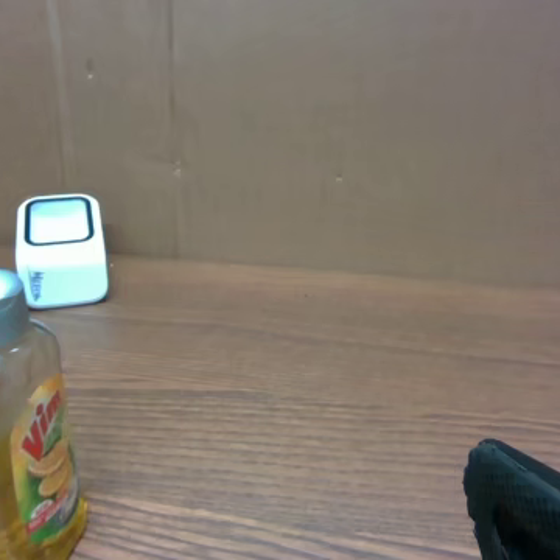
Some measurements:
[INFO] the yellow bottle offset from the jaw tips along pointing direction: 10.9cm.
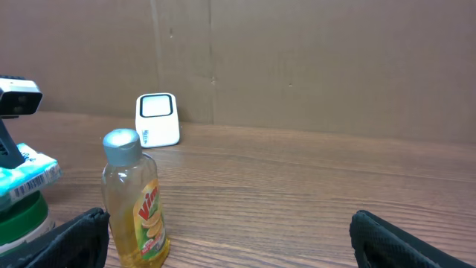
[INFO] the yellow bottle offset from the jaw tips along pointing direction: 10.8cm.
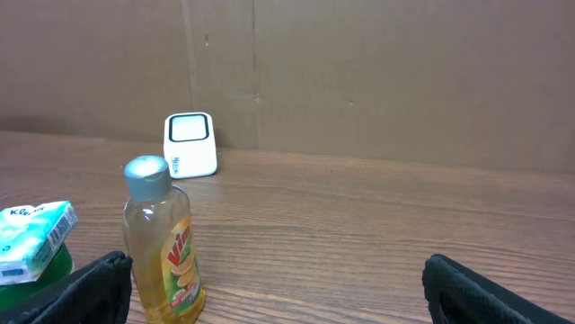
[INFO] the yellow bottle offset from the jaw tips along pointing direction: 10.7cm.
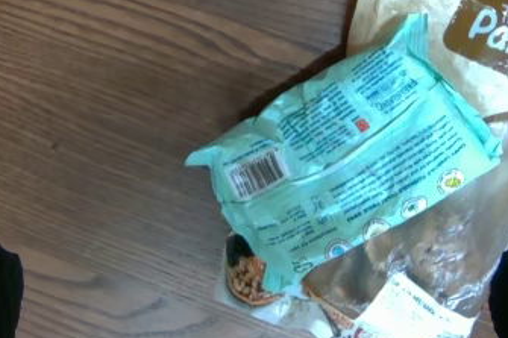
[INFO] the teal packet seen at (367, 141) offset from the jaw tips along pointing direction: 11.4cm.
